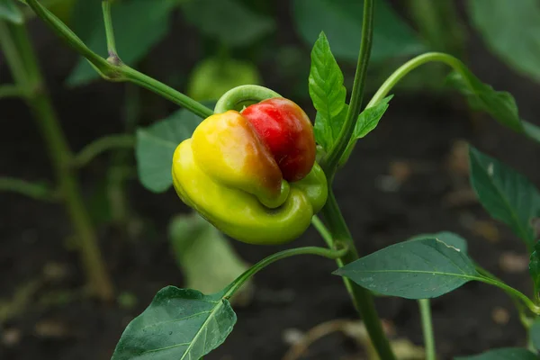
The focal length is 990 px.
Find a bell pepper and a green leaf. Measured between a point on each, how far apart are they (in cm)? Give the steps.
Bell pepper: at (253, 172), depth: about 48.8 cm
Green leaf: at (413, 269), depth: about 51.2 cm
Difference in the image plane: about 9.7 cm
Depth difference = 51.2 - 48.8 = 2.4 cm
Total distance = sqrt(difference in the image plane^2 + depth difference^2) = sqrt(9.7^2 + 2.4^2) = 10.0 cm
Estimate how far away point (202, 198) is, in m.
0.502
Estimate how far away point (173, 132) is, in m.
0.689
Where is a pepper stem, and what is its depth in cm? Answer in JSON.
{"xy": [243, 97], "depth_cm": 51.8}
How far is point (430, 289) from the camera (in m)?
0.505
